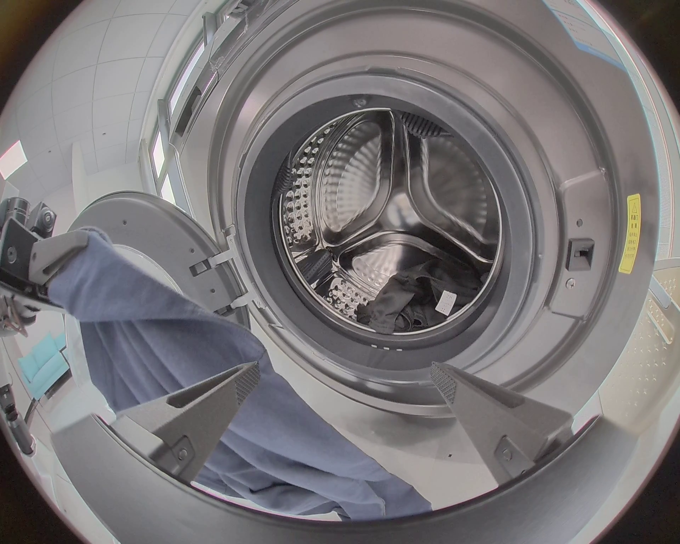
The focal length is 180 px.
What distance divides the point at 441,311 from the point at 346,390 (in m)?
0.19

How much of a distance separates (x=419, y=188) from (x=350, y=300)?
0.32 m

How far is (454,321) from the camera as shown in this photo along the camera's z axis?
0.20 metres

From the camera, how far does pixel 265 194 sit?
220 millimetres

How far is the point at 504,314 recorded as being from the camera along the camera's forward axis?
0.11 m

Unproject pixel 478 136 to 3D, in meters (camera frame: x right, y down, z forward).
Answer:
(0.078, -0.076, 0.074)

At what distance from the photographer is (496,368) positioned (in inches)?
4.94

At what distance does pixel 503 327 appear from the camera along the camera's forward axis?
0.11 meters

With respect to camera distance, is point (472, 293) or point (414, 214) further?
point (414, 214)

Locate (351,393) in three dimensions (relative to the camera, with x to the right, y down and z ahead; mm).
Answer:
(16, 198, 264)

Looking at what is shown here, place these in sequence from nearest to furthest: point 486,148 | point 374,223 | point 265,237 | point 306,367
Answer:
point 486,148, point 265,237, point 306,367, point 374,223

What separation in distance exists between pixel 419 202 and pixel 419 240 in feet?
0.28

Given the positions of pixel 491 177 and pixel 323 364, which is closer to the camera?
pixel 491 177

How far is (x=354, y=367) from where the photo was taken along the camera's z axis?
0.23m

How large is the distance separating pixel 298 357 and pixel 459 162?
47.9cm

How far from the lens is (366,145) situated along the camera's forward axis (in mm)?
372

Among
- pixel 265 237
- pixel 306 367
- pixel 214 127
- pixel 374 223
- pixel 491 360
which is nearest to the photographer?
pixel 491 360

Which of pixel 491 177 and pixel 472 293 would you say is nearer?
pixel 491 177

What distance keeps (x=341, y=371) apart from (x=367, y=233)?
320mm

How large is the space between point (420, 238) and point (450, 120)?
1.075 feet

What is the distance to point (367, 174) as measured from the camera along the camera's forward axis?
0.39 metres

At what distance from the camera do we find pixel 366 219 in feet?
1.43

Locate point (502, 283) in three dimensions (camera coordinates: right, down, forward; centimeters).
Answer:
(13.5, 1.0, 12.5)
